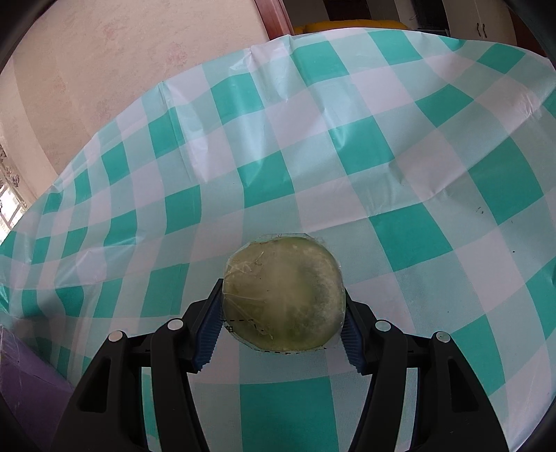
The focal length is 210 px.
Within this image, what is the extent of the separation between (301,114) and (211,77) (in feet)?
0.415

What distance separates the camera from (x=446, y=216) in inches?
5.56

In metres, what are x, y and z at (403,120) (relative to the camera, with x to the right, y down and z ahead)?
(0.135, -0.120, 0.181)

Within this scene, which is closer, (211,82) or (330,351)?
(330,351)

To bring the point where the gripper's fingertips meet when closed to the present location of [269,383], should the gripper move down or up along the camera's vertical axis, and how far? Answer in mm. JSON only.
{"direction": "down", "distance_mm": 56}

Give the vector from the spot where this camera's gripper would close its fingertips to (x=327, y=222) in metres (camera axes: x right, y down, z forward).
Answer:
(0.039, -0.044, 0.051)

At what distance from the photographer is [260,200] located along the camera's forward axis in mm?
227

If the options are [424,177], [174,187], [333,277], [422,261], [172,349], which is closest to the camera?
[172,349]

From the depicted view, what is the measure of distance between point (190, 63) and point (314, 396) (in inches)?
28.80

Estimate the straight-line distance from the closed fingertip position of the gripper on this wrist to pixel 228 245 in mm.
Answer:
86

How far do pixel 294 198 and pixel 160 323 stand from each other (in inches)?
6.95

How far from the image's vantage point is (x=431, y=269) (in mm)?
122

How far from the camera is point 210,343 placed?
0.264ft

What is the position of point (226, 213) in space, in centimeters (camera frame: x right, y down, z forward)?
(-5.9, -1.9, 23.2)

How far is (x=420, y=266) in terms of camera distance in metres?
0.126

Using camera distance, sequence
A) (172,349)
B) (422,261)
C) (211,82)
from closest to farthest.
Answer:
1. (172,349)
2. (422,261)
3. (211,82)

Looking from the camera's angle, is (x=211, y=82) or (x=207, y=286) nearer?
(x=207, y=286)

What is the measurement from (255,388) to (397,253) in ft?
0.439

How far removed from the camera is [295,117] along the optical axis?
0.702ft

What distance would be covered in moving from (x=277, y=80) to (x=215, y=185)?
5.83 inches

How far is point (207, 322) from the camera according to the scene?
3.18 inches

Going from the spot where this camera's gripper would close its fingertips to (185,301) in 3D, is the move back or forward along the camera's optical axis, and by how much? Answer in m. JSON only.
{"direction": "forward", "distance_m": 0.037}

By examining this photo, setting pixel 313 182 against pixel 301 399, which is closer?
pixel 301 399

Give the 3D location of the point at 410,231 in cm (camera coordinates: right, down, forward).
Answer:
(10.4, 0.0, 14.8)

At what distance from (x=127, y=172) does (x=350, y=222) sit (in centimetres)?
31.5

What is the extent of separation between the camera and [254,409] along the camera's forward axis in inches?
3.76

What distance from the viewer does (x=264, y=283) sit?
9.5 cm
